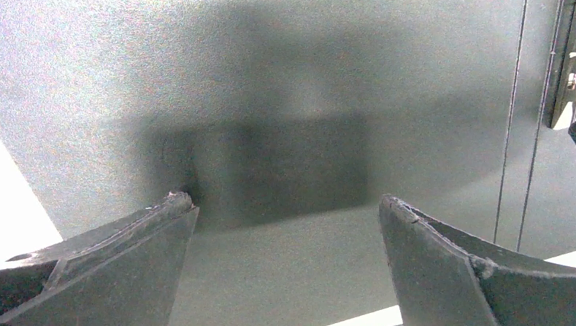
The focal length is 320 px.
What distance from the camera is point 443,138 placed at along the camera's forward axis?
0.165m

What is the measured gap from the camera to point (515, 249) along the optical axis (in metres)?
0.211

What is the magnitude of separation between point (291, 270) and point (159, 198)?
0.085 metres

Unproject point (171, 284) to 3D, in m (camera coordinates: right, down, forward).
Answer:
(-0.046, 0.048, 0.125)

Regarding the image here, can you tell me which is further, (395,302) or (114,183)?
(395,302)

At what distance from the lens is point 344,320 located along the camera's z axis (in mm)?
209

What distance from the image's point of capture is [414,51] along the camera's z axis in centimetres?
14.3

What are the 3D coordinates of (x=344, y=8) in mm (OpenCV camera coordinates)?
(24, -64, 130)

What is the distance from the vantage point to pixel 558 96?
16.7 cm

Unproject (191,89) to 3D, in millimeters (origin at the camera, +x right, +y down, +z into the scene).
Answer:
(-40, -31, 133)

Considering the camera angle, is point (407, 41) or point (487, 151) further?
point (487, 151)

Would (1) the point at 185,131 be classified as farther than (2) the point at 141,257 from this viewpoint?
Yes

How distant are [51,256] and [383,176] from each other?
0.142m

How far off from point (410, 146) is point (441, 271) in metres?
0.091

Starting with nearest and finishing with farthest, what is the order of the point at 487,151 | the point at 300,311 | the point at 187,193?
the point at 187,193
the point at 487,151
the point at 300,311

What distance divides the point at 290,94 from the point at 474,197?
12.9cm

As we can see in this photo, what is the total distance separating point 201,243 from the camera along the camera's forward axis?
164 mm

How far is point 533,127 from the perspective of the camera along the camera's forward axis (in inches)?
6.78

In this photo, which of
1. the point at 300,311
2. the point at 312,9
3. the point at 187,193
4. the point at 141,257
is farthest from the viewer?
the point at 300,311

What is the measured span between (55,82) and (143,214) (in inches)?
2.53

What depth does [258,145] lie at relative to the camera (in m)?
0.148

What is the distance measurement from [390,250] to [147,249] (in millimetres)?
93

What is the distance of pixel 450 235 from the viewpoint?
0.299ft
